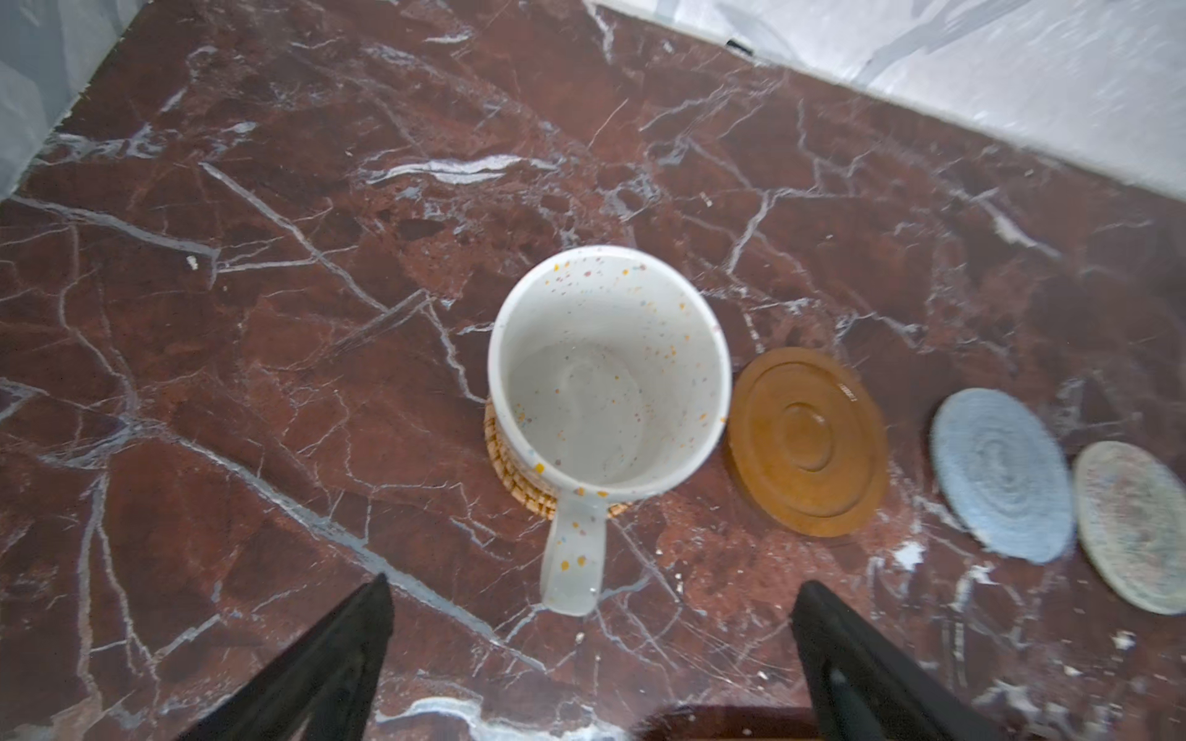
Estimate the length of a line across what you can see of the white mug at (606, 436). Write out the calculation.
True span ≈ 7.8 cm
Endpoints: (488, 347), (674, 487)
Span in pixels = √((674 − 488)² + (487 − 347)²) = 233 px
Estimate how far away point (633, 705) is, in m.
0.209
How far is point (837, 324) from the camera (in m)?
0.299
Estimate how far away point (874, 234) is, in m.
0.331
